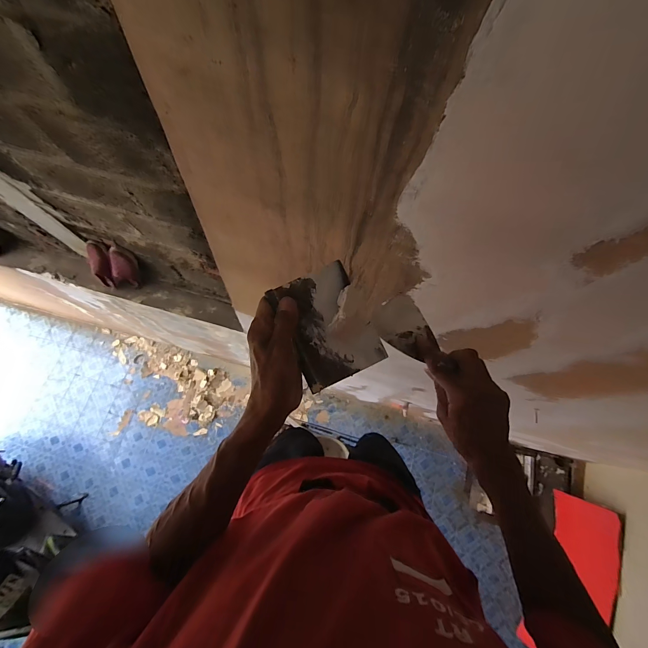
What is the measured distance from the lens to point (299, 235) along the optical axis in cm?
55.8

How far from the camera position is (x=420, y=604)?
0.241 m

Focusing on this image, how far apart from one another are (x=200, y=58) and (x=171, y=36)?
0.097 ft

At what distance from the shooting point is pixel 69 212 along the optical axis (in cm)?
109.9

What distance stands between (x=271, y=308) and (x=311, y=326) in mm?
46

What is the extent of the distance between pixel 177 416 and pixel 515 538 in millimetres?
2670

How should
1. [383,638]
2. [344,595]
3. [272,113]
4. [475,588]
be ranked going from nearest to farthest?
[383,638]
[344,595]
[272,113]
[475,588]

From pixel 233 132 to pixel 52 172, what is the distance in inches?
32.98

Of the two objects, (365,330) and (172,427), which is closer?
(365,330)

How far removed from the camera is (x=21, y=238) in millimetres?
1463

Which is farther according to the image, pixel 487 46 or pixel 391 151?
pixel 391 151

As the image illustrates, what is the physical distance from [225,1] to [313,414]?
2.537 meters

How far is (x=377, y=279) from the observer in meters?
0.625

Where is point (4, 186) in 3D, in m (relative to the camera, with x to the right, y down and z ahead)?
(-1.085, -0.466, 1.073)

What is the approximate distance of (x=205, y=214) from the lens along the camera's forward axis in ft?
1.916

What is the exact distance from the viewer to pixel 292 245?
0.600 meters

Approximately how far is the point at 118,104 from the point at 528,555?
0.952 meters

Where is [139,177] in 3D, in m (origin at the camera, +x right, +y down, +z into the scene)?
(-0.461, -0.367, 0.791)

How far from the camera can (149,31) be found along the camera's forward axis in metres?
0.310

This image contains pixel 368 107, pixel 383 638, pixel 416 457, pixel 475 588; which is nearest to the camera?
pixel 383 638

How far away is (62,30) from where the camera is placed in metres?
0.489

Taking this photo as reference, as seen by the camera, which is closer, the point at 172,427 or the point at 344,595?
the point at 344,595

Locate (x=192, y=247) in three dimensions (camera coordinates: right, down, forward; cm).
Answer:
(-46.1, -26.9, 111.1)
